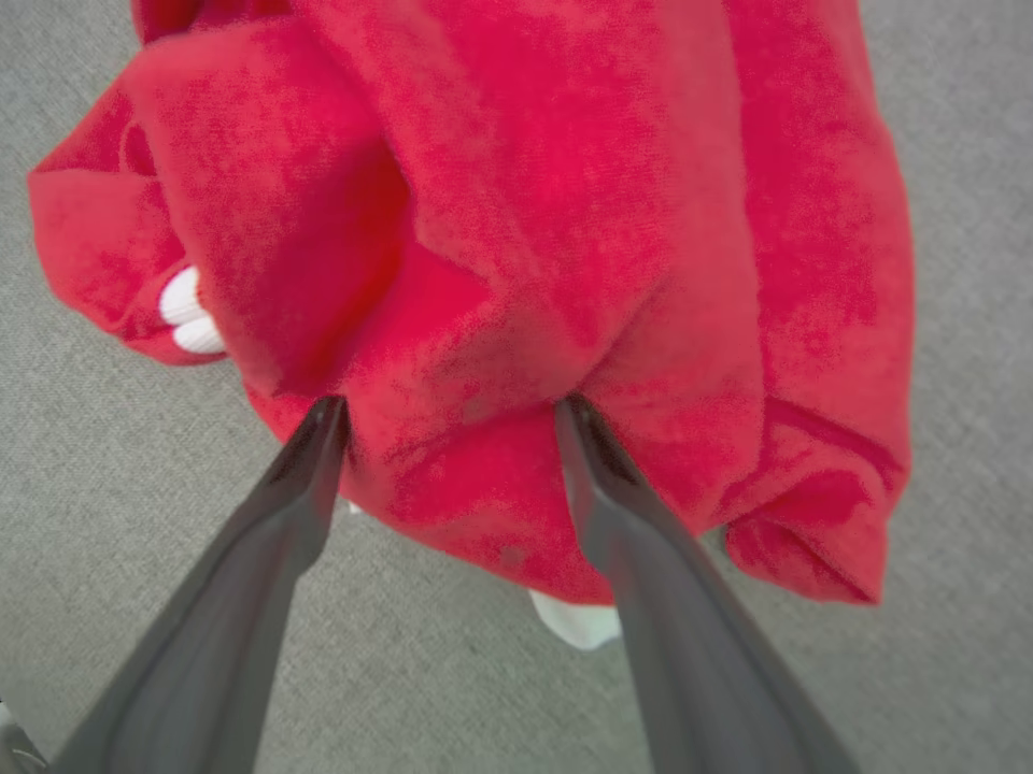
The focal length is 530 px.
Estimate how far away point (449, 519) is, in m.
0.101
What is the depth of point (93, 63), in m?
0.164
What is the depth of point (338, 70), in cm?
7.2
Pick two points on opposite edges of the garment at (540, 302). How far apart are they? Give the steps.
Real span ≈ 17.1 cm
Edges: (64, 302), (911, 302)
Span in the image = 911 − 64 = 847 px
